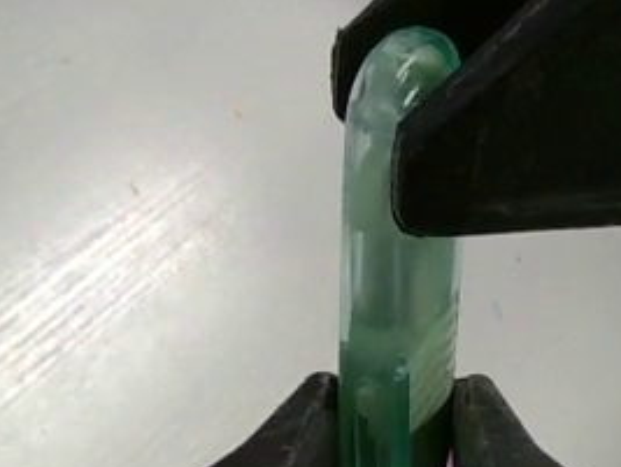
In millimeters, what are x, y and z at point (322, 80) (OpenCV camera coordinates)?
(7, -72, 437)

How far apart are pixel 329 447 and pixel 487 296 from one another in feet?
0.945

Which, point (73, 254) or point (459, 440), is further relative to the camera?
point (73, 254)

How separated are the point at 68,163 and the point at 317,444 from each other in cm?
28.7

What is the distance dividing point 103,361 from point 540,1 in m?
0.275

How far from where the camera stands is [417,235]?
116 millimetres

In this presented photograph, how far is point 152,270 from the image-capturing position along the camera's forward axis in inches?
14.56

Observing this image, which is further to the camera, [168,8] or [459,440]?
[168,8]

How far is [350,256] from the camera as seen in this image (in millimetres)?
125

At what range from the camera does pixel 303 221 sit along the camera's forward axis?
39.8 cm

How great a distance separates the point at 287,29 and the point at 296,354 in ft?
0.540

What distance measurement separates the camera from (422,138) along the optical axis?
0.108 meters

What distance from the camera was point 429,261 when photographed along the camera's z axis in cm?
12.3

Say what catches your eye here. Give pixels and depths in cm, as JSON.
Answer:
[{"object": "green cap", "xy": [394, 254], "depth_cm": 12.1}]

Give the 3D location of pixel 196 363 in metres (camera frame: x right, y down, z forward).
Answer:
(-0.043, 0.050, 0.357)

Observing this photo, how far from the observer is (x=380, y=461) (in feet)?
0.414

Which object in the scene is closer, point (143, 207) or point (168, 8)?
point (143, 207)

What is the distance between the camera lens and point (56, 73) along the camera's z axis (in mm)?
400
